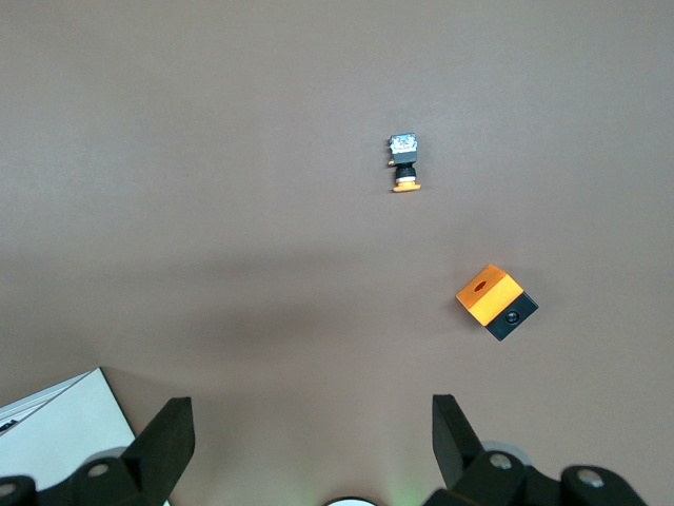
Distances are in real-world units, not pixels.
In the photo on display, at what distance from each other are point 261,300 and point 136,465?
52.9cm

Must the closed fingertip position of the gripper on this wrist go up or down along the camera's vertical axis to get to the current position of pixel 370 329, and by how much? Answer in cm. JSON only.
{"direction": "down", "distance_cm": 5.7}

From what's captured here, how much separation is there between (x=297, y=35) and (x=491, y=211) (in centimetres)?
37.3

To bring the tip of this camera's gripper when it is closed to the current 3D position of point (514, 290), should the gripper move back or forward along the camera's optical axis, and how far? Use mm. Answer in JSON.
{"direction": "forward", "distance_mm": 378}

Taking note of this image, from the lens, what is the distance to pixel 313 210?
609 millimetres

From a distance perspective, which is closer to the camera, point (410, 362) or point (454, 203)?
point (454, 203)

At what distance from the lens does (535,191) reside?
589 millimetres

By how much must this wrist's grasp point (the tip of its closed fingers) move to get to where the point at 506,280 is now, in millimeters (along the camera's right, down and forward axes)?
(232, -25, 377)

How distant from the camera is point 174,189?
61.3 cm

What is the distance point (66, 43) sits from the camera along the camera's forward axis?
58.3 cm

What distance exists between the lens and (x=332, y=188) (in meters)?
0.602

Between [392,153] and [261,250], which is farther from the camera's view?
[261,250]

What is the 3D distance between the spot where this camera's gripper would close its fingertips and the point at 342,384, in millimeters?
515

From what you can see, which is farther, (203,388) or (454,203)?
(203,388)

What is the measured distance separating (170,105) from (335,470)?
637mm

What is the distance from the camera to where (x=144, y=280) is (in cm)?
64.0

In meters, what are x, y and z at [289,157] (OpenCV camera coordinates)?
(-0.074, -0.142, 0.597)

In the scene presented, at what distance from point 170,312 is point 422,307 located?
0.399 metres

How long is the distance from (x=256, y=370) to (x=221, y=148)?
352 mm

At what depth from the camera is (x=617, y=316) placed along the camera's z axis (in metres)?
0.616

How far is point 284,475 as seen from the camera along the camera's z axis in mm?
691

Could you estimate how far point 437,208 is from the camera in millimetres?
600

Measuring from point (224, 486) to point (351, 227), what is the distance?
50.0 centimetres

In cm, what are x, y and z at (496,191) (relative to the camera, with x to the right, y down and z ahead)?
(22.9, -9.2, 59.2)

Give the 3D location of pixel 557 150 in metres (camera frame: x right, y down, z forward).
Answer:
(0.311, -0.149, 0.577)
